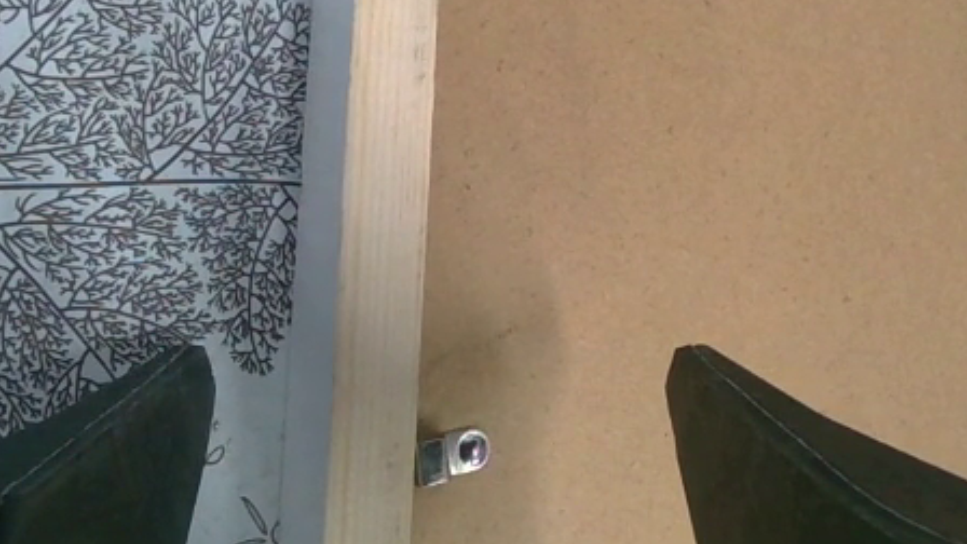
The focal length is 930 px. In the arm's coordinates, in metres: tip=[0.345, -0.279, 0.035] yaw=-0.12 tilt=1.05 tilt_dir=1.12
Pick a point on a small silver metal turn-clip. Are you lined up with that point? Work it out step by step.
Small silver metal turn-clip: at (456, 454)
Where the gripper would land if lowered straight down: (387, 351)
Gap right in the picture ≈ 0.013 m
Gap up in the picture ≈ -0.019 m
Picture right, in the arm's axes = (cos(yaw), sin(yaw)) = (cos(-0.12), sin(-0.12)) = (0.993, -0.120)
Picture up, in the arm's axes = (-sin(yaw), cos(yaw)) = (0.120, 0.993)
Move = gap right × picture right + gap up × picture up = 0.013 × (0.993, -0.120) + (-0.019) × (0.120, 0.993) = (0.011, -0.020) m
Target = tip + move = (0.345, -0.279) + (0.011, -0.020) = (0.356, -0.299) m
Length of the move = √(0.011² + (-0.020)²) = 0.023 m
Lined up (within 0.02 m)? 0.023 ≥ 0.02, so no
